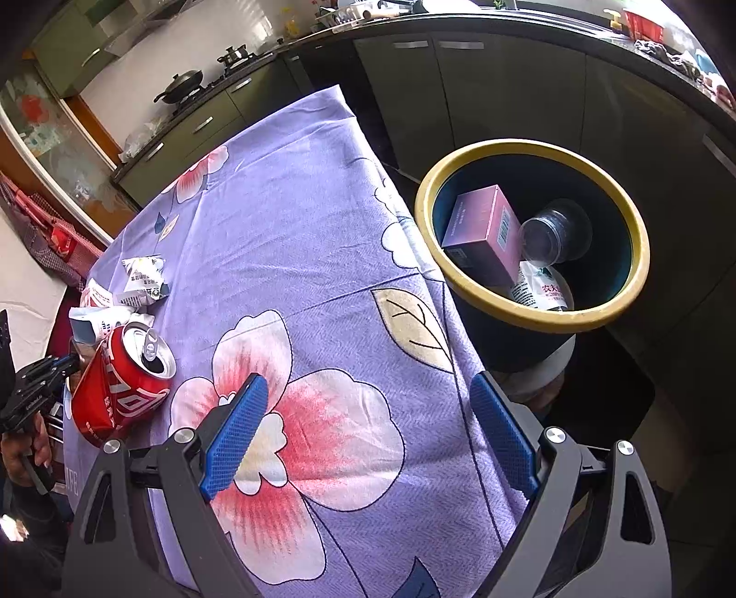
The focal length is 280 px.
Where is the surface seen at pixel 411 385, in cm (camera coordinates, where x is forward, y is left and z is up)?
(12.9, -2.2, -3.8)

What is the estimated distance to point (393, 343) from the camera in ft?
0.469

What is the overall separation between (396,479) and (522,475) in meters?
0.064

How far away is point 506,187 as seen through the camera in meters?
0.288

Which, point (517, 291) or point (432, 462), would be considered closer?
point (432, 462)

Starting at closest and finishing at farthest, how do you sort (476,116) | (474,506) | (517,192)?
(474,506)
(517,192)
(476,116)

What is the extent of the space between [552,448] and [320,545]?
0.116 metres

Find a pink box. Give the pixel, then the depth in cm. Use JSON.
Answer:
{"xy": [483, 229], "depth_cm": 23.9}

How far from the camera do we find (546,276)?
0.268 meters

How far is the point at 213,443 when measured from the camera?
6.9cm

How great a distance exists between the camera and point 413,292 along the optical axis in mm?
152

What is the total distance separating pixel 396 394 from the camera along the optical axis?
130 mm

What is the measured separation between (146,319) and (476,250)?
0.331 m

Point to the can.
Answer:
[124,387]

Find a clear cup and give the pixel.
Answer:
(553, 234)

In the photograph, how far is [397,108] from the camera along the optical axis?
2.774 feet

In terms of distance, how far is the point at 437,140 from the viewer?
808 millimetres

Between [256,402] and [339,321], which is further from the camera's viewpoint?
[339,321]

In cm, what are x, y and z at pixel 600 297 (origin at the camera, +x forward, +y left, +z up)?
(21.7, -24.0, 0.7)

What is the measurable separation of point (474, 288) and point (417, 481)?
132mm
